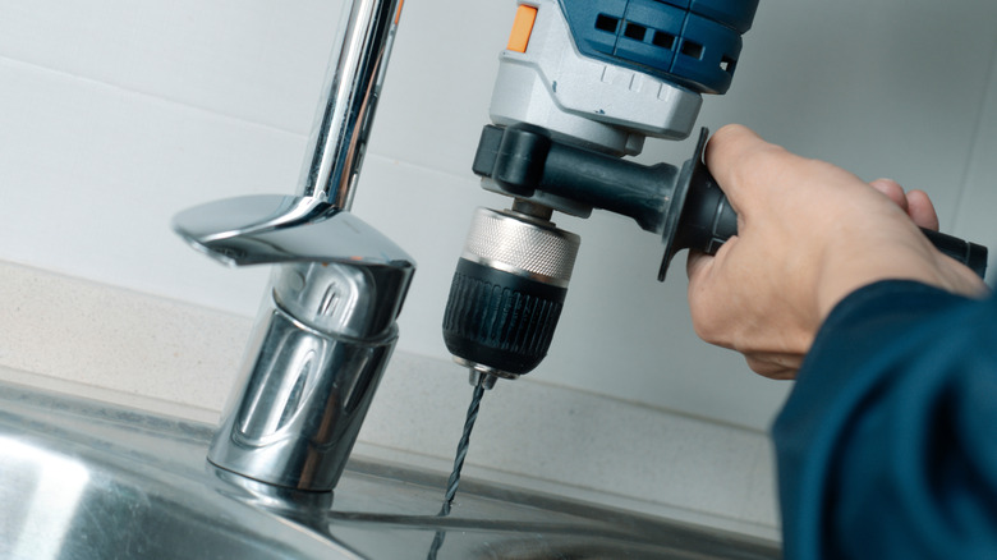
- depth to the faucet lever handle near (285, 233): 487 mm
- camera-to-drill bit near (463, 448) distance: 596 mm
